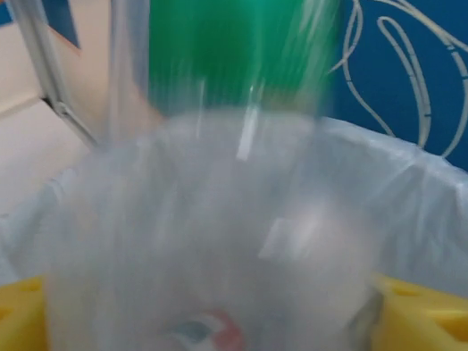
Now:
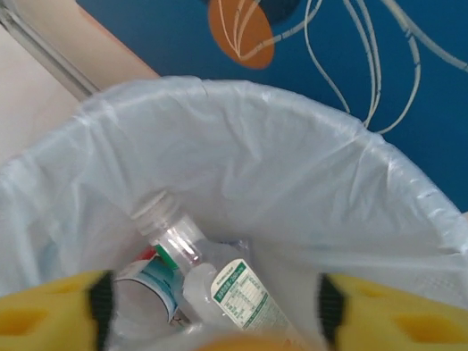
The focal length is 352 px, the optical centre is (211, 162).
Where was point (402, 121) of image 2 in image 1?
[459, 143]
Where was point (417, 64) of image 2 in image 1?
[465, 78]
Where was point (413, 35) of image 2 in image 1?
[456, 50]
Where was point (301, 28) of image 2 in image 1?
[340, 65]
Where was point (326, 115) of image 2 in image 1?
[377, 139]
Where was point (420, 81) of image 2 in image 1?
out of view
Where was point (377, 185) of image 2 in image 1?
[444, 212]
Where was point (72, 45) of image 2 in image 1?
[117, 128]
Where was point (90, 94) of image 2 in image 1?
hidden
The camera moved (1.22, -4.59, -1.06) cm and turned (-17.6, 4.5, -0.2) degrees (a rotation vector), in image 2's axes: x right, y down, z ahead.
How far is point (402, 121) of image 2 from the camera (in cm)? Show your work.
Same point in image 1: (459, 143)
Lens distortion: small
With the camera's turn undone = (459, 143) rotated by (17.6, -4.5, 0.2) degrees = (434, 34)
Disparity in y = 34 - 121 = -87 px
Pixels from centre = 34 - 162 = -128 px
Depth = (focal length · move down - pixels from centre · move ahead) / disparity = (352 · (-4.59) - (-128) · (-1.06)) / (-87) = (-1615.68 - 135.68) / (-87) = -1751.36 / (-87) = 20.1 cm
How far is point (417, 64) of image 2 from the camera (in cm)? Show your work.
Same point in image 1: (465, 78)
Lens distortion: small
With the camera's turn undone = (465, 78) rotated by (17.6, -4.5, 0.2) degrees = (455, -40)
Disparity in y = -40 - 64 = -104 px
Pixels from centre = -40 - 162 = -202 px
Depth = (focal length · move down - pixels from centre · move ahead) / disparity = (352 · (-4.59) - (-202) · (-1.06)) / (-104) = (-1615.68 - 214.12) / (-104) = -1829.8 / (-104) = 17.6 cm
